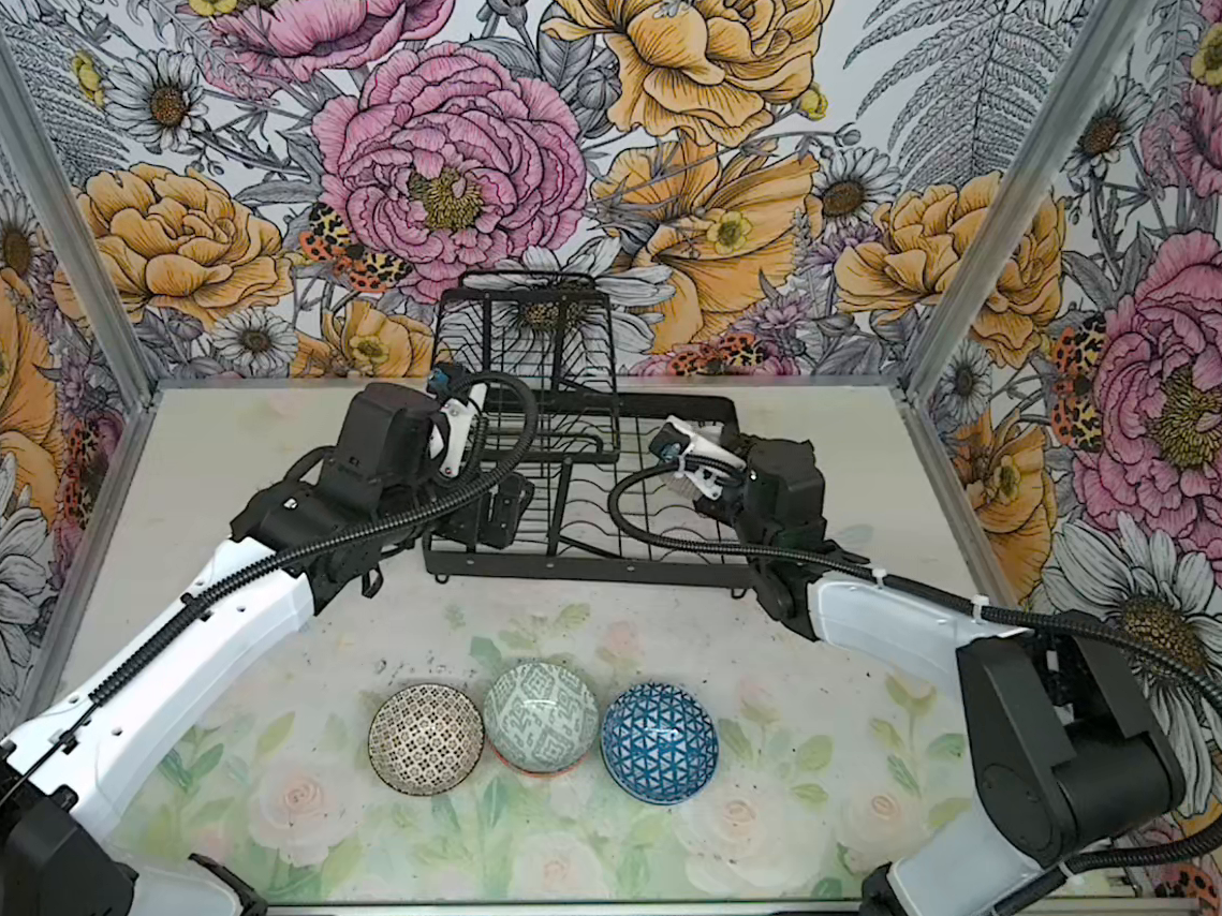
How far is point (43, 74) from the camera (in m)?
0.92
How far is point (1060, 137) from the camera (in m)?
0.95
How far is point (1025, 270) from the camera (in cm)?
103.5
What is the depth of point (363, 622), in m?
0.98
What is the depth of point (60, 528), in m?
1.06
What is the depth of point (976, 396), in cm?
114.0
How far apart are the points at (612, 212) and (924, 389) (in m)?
0.59
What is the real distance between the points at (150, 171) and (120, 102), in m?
0.09
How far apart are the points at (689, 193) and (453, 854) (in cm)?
81.9
